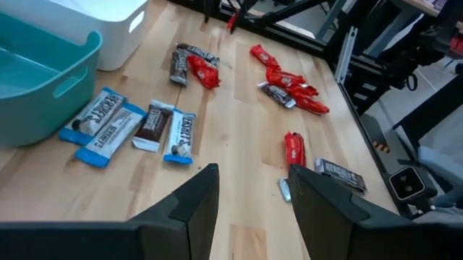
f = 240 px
Relative to the claw's center line in the wrist camera, how far up or down is the teal basket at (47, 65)? up: 1.4 inches
To grab the teal basket, do I steer left or right? left
Tell me how much farther the gripper must advance to line up with the red candy bar at (205, 71). 12.1 inches
Q: in the tool frame, how should the end effector translate to align with the red candy bar at (205, 71)? left: 2.3 inches, up: 0.7 inches
After a 5 inches push forward along its pointing axis, is the end effector still shy of the teal basket? Write 1 for yes and 0 for no. 1
